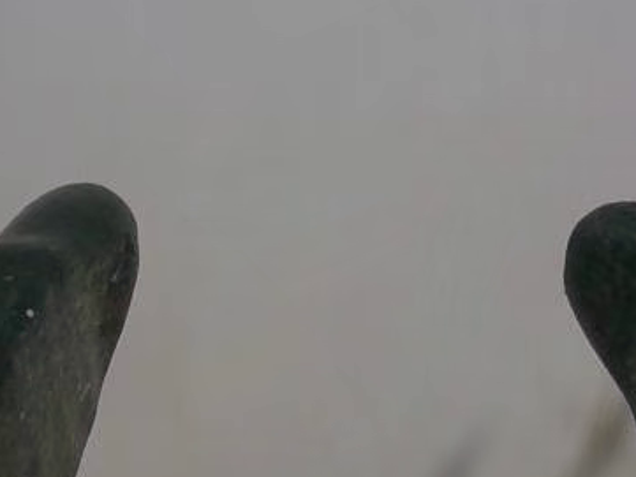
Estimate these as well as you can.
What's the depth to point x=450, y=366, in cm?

26.4 centimeters

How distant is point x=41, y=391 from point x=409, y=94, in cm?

13.5 centimeters

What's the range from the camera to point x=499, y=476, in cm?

32.4 centimeters

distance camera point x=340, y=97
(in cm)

18.0 centimeters

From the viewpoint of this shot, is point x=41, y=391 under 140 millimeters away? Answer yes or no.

Yes

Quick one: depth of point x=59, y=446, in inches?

3.1 inches

